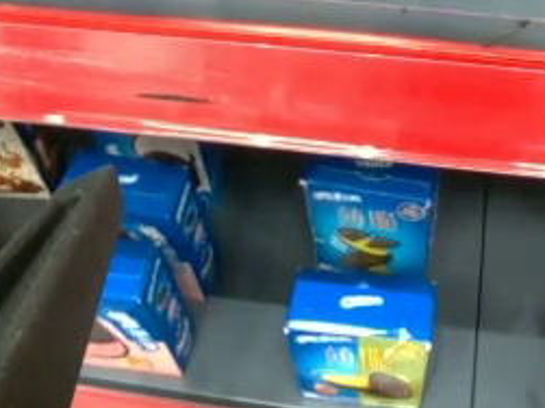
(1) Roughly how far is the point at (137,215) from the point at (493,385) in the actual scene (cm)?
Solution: 30.7 centimetres.
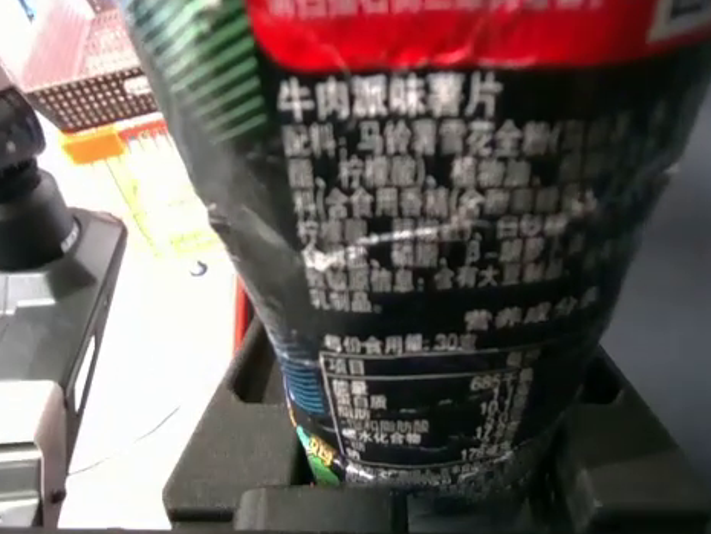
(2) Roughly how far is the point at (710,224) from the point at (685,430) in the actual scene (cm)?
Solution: 14.2 centimetres.
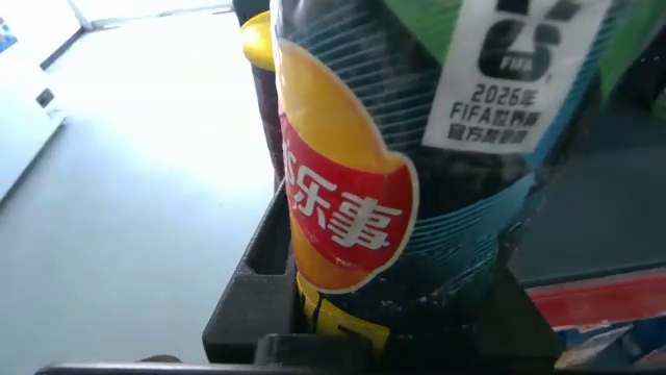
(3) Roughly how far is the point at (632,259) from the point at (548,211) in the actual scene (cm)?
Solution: 7.0 centimetres.
